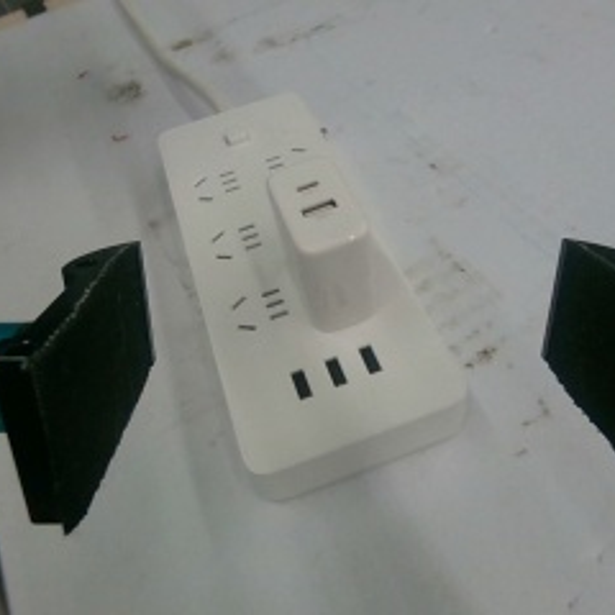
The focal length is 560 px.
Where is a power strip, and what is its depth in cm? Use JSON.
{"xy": [344, 385], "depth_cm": 20.8}
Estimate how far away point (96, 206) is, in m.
0.336
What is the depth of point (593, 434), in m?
0.215
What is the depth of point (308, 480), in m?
0.206
